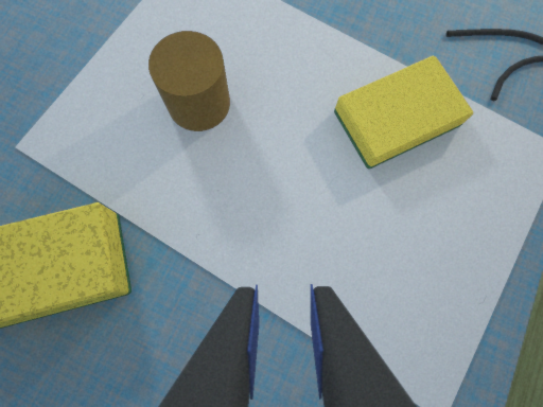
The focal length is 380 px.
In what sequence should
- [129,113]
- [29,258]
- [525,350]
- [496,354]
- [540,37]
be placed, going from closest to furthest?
1. [29,258]
2. [496,354]
3. [129,113]
4. [540,37]
5. [525,350]

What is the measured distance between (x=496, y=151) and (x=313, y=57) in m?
0.183

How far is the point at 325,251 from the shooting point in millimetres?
309

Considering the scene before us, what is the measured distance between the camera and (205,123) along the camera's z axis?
323mm

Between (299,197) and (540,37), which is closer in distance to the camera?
(299,197)

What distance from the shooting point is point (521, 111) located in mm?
347

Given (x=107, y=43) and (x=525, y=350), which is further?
(x=525, y=350)

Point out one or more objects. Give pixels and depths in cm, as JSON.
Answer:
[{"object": "sponge", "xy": [401, 111], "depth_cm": 31.6}, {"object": "cylinder", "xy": [191, 80], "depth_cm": 28.1}]

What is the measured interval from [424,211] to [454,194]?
0.031 metres

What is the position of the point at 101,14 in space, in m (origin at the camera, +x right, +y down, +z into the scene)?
(-0.163, -0.181, 0.366)

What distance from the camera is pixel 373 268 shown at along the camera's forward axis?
0.306 metres

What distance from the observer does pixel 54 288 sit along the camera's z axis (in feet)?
0.861

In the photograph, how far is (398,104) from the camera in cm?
31.8

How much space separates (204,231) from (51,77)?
20.3 centimetres

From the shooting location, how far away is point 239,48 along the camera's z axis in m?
0.357

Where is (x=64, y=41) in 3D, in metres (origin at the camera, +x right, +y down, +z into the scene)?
(-0.194, -0.151, 0.358)

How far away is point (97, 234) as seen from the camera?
0.272 m

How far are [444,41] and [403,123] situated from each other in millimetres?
117
